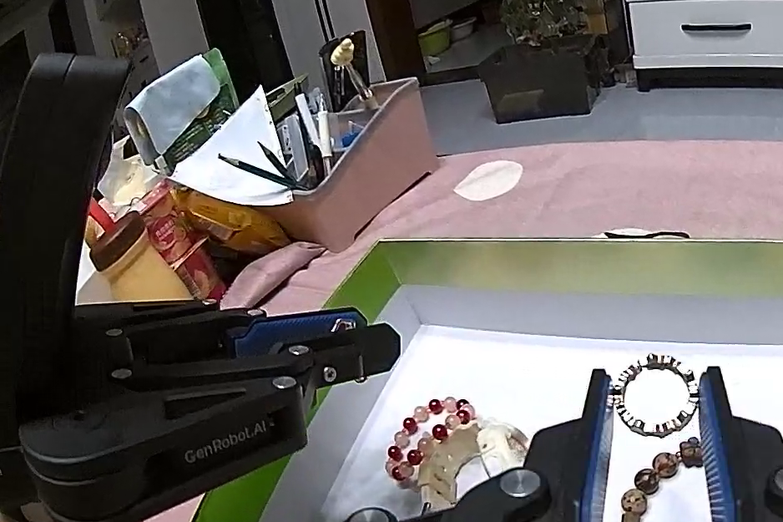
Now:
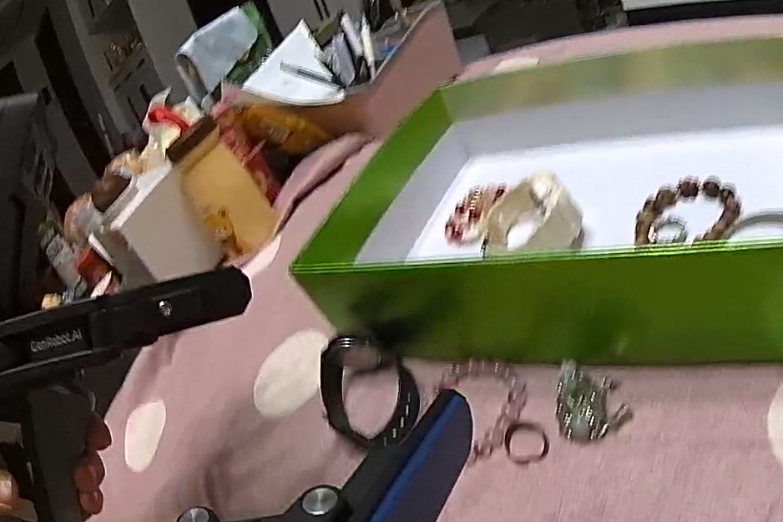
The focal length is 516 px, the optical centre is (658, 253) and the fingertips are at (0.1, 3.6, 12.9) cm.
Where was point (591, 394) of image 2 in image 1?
out of view
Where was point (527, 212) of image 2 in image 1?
[484, 453]
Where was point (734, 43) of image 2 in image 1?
[776, 244]
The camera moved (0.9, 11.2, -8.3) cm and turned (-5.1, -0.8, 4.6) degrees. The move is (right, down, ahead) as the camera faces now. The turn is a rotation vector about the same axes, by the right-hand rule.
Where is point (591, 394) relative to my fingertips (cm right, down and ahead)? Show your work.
Same point in image 1: out of view, so can't triangulate
Estimated depth: about 21.7 cm
Right of the camera: about -2.9 cm
Down from the camera: about 6.1 cm
Offset = (right, down, depth) - fingertips = (-2.9, 6.1, 21.7) - (0.1, 3.6, 12.9) = (-3.0, 2.5, 8.8) cm
Between the fingers? no
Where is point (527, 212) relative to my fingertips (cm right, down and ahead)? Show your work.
Same point in image 1: (484, 453)
Lens distortion: too large to triangulate
Estimated depth: about 32.6 cm
Right of the camera: about -8.5 cm
Down from the camera: about -2.7 cm
Offset = (right, down, depth) - fingertips = (-8.5, -2.7, 32.6) - (0.1, 3.6, 12.9) = (-8.6, -6.3, 19.7) cm
Between the fingers? no
